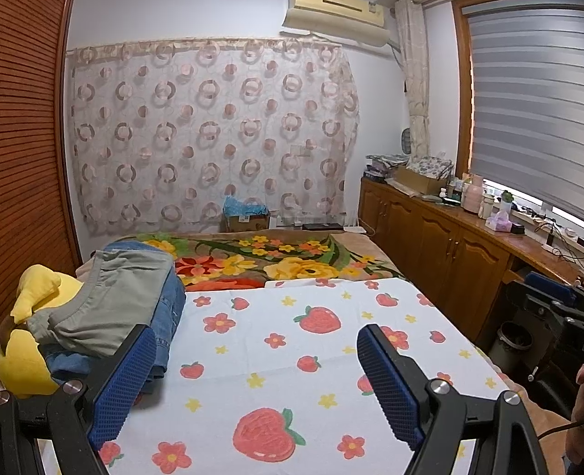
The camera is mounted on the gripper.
depth to the yellow plush at x=29, y=351 (feet) = 1.1
camera-nearest of the spot at x=467, y=101 and the spot at x=28, y=175 = spot at x=28, y=175
strawberry sheet position in the image = x=263, y=360
the spot at x=301, y=183 camera range (feet) = 7.1
